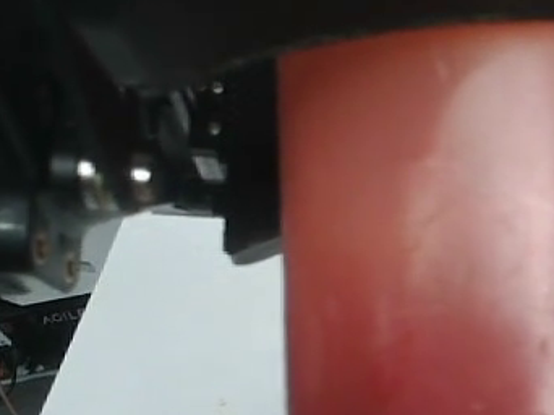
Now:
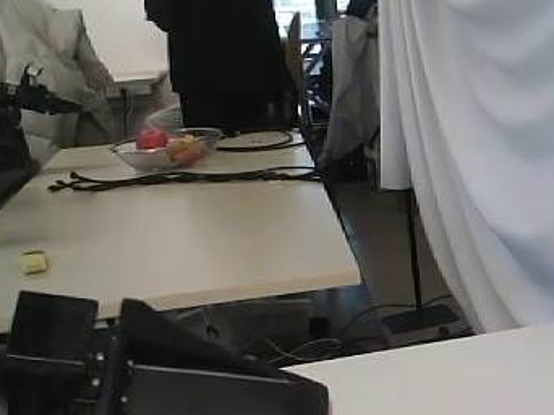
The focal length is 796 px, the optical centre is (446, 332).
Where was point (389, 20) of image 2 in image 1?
out of view
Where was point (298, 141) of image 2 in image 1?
out of view
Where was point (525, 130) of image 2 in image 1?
out of view
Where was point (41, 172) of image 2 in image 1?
out of view
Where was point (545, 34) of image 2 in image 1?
out of view
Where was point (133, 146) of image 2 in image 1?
out of view
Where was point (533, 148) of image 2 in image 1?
out of view
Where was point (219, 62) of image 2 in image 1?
out of view
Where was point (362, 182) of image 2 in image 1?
out of view
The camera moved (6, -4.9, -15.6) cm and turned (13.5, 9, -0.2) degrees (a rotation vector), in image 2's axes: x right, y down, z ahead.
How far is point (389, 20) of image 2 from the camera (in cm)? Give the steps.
Same point in image 1: out of view, so can't triangulate
Estimated depth ≈ 150.1 cm
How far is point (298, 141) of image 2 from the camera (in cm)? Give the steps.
Same point in image 1: out of view, so can't triangulate
Estimated depth ≈ 230.0 cm
